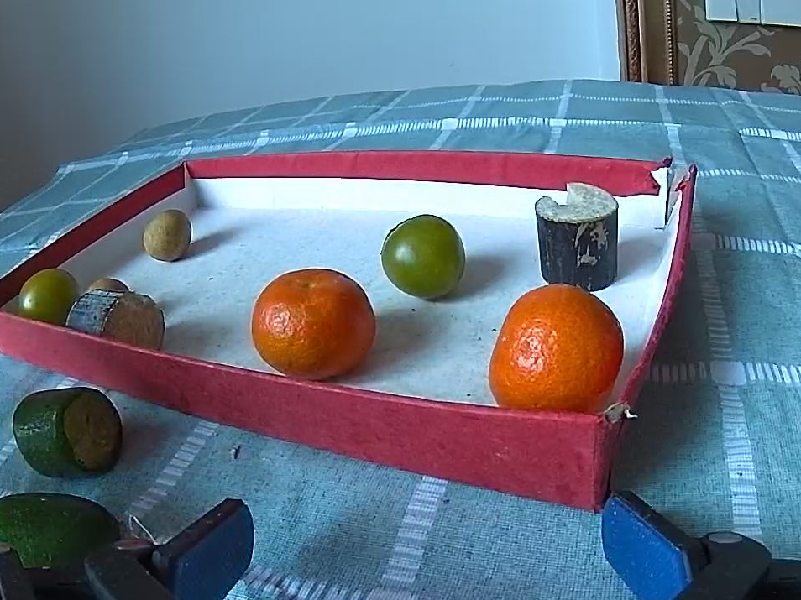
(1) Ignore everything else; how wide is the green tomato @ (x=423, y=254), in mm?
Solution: 34mm
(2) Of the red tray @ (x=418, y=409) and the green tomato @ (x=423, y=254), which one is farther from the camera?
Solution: The green tomato
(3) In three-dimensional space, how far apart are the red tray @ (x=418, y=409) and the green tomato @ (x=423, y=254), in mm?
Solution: 106mm
